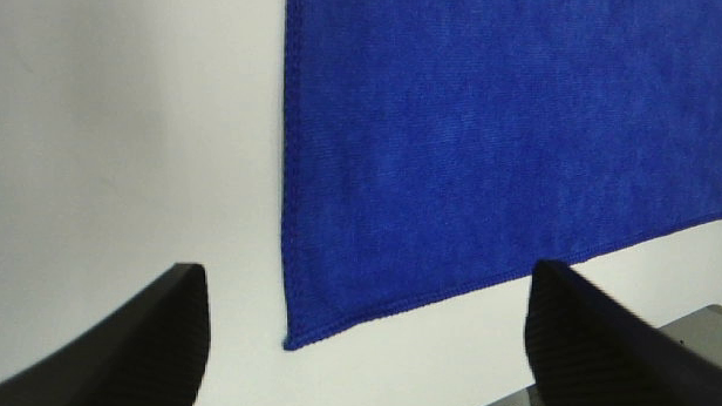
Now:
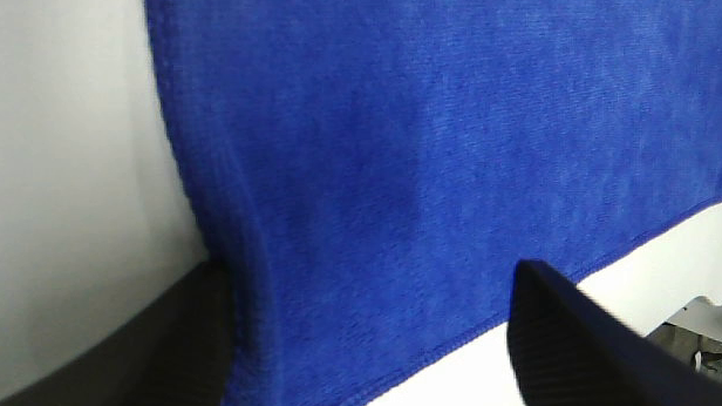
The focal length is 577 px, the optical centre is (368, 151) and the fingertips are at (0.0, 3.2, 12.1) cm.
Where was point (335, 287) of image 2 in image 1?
[393, 221]
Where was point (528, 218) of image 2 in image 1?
[538, 199]
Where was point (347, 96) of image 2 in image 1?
[402, 94]
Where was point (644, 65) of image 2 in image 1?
[638, 91]
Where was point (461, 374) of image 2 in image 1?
[485, 310]
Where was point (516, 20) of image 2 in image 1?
[523, 51]
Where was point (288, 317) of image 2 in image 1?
[361, 235]
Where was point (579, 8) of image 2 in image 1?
[575, 45]
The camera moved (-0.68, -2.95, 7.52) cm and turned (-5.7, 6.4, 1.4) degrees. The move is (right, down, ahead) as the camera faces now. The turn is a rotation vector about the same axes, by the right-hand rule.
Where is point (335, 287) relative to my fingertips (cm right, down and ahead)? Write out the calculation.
In image 1: (393, 221)
Lens distortion: small
Without the rotation = (393, 221) rotated by (5.7, -6.4, -1.4) degrees = (329, 163)
Shift in y = 163 - 287 = -124 px
Pixels from centre = 163 - 151 = 12 px
Depth = (focal length * move down - pixels from centre * move ahead) / shift = (577 * (-2.95) - 12 * 7.52) / (-124) = (-1702.15 - 90.24) / (-124) = -1792.39 / (-124) = 14.5 cm
Right of the camera = (x - centre x) * depth / focal length = (335 - 368) * 14.5 / 577 = -0.8 cm
Down from the camera = (y - centre y) * depth / focal length = (287 - 151) * 14.5 / 577 = 3.4 cm
Offset = (right, down, depth) - fingertips = (-0.8, 3.4, 14.5) - (0.0, 3.2, 12.1) = (-0.8, 0.2, 2.4) cm
Would closing now pinch that exact spot? no
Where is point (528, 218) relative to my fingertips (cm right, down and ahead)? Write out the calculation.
In image 1: (538, 199)
Lens distortion: small
Without the rotation = (538, 199) rotated by (5.7, -6.4, -1.4) degrees = (470, 138)
Shift in y = 138 - 218 = -80 px
Pixels from centre = 138 - 151 = -13 px
Depth = (focal length * move down - pixels from centre * move ahead) / shift = (577 * (-2.95) - (-13) * 7.52) / (-80) = (-1702.15 - (-97.76)) / (-80) = -1604.39 / (-80) = 20.1 cm
Right of the camera = (x - centre x) * depth / focal length = (528 - 368) * 20.1 / 577 = 5.6 cm
Down from the camera = (y - centre y) * depth / focal length = (218 - 151) * 20.1 / 577 = 2.3 cm
Offset = (right, down, depth) - fingertips = (5.6, 2.3, 20.1) - (0.0, 3.2, 12.1) = (5.6, -0.9, 8.0) cm
Would closing now pinch that exact spot? no
